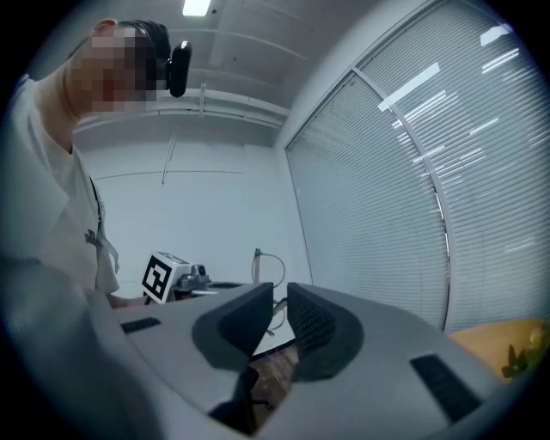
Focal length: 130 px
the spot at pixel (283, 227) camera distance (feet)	4.7
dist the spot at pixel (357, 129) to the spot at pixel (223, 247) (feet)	4.7
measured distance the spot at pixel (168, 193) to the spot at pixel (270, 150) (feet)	4.5
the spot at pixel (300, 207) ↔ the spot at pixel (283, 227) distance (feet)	1.0
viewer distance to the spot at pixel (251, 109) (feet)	4.0
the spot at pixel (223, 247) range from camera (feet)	3.7
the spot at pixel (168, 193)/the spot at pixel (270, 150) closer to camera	spot at pixel (168, 193)
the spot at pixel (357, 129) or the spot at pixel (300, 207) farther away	spot at pixel (300, 207)
